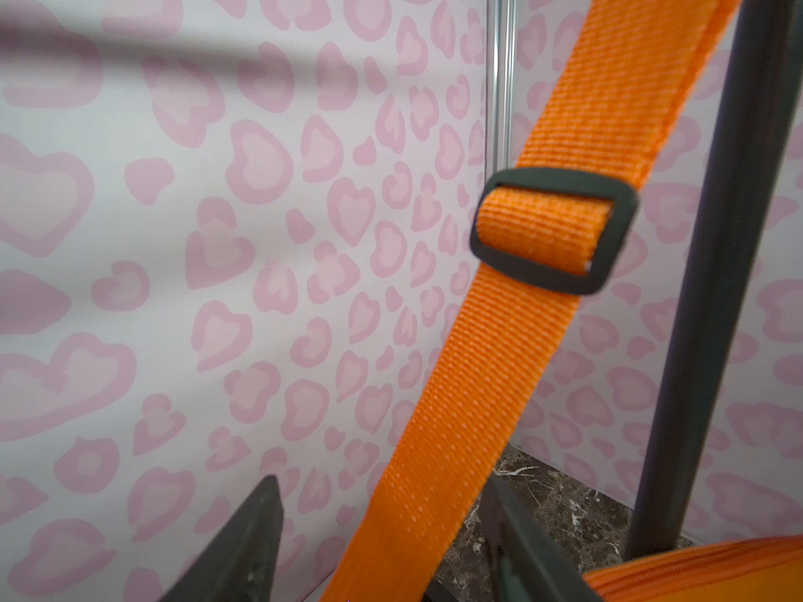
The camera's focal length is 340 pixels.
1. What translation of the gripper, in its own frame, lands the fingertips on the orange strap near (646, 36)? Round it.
It's 5 centimeters to the right, 10 centimeters up and 1 centimeter forward.
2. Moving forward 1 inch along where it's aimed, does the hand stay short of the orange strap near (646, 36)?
No.
